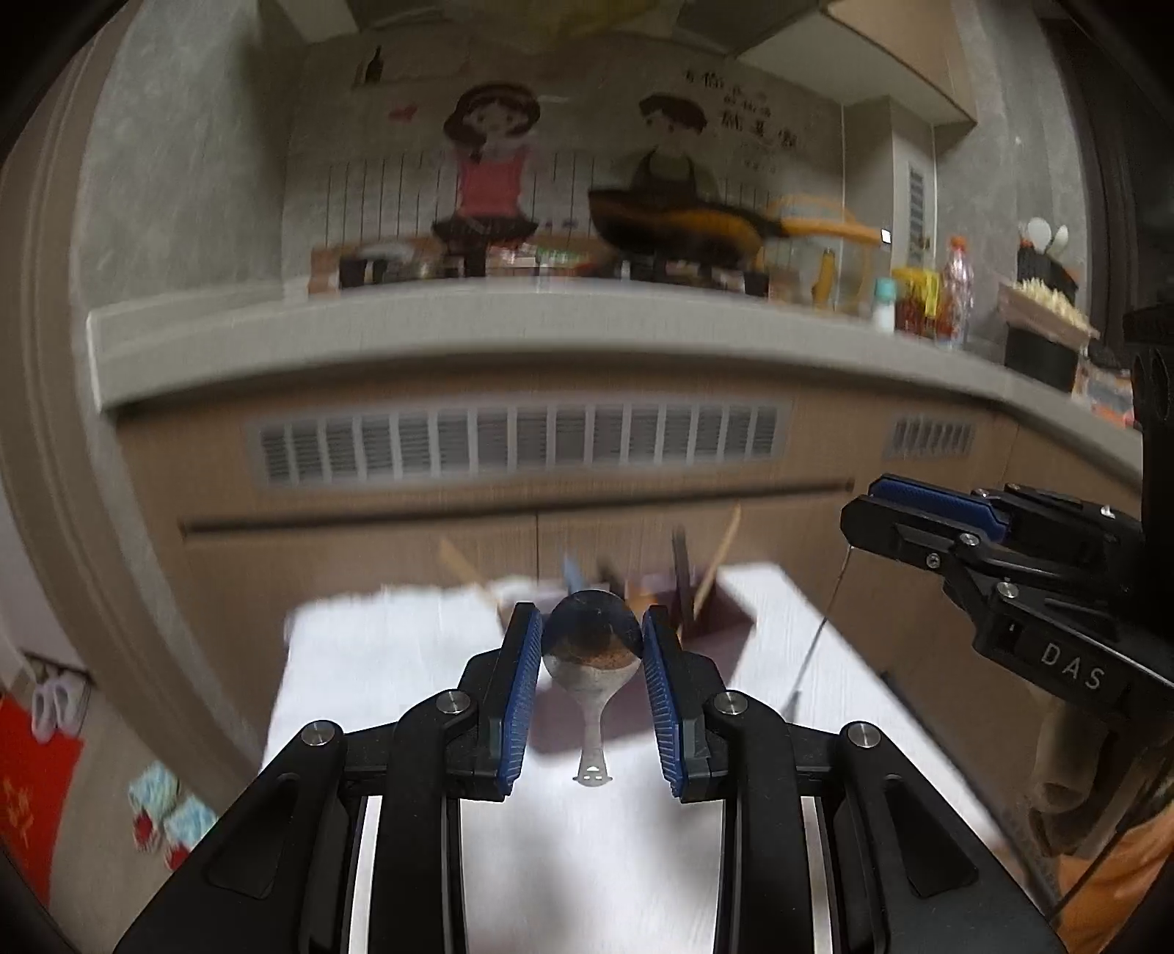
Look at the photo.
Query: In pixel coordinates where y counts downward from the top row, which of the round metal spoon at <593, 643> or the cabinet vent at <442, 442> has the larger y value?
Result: the round metal spoon
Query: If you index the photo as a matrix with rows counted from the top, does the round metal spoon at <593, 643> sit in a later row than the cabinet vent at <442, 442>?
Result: yes
